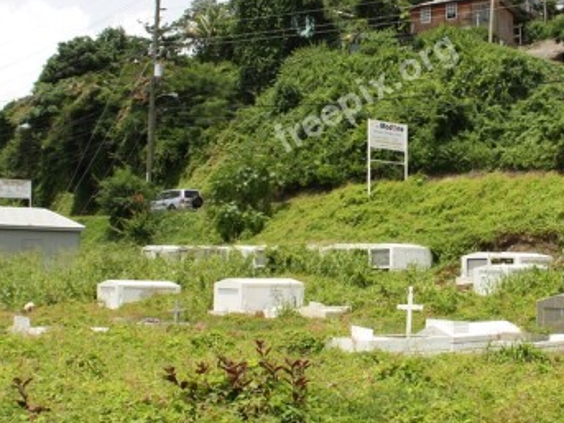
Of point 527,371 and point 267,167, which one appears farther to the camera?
point 267,167

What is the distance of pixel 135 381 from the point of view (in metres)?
10.8

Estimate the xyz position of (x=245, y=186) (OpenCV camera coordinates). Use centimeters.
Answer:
(-143, -102, 3980)

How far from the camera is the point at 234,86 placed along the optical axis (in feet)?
172

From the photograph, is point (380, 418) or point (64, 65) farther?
point (64, 65)

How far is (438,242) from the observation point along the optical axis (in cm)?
3120

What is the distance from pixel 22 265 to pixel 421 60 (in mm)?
21765

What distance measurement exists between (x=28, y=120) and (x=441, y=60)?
24.3 meters

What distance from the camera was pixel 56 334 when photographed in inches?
692

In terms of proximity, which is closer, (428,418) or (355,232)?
(428,418)

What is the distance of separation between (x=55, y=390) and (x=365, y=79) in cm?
3647

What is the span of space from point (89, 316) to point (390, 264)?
415 inches

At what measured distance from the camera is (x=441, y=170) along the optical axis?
1534 inches

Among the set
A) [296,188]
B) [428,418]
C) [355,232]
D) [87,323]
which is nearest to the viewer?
[428,418]

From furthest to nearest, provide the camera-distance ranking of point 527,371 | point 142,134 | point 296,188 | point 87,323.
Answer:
point 142,134 > point 296,188 > point 87,323 > point 527,371

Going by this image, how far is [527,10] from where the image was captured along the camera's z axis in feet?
183

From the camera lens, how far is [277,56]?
5104 centimetres

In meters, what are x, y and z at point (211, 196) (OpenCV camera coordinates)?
(-2.88, -0.64, 40.96)

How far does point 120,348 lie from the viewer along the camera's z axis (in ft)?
49.6

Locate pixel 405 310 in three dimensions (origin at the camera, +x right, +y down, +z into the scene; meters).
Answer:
(2.65, 2.11, 20.76)

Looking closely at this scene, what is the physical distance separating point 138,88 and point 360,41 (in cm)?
1168

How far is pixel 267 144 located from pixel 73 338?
29105mm

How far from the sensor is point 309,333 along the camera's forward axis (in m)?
16.9
